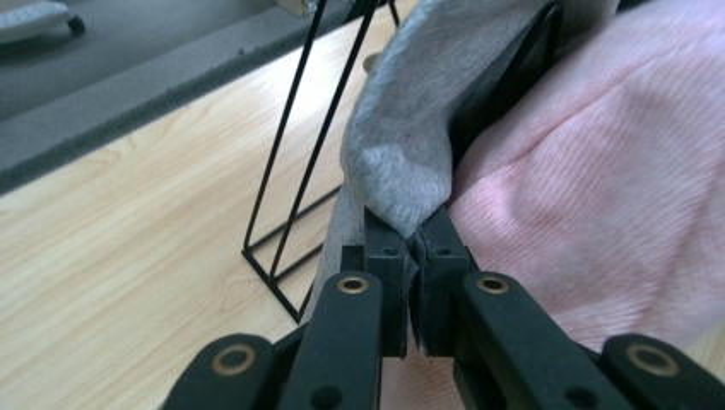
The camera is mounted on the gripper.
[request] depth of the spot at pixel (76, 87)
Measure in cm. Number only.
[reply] 120.5
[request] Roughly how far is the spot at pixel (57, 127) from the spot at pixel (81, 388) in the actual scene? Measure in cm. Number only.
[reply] 123.1
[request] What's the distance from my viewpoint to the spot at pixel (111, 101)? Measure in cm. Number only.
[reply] 117.7
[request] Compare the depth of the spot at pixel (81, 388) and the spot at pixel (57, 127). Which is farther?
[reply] spot at pixel (57, 127)
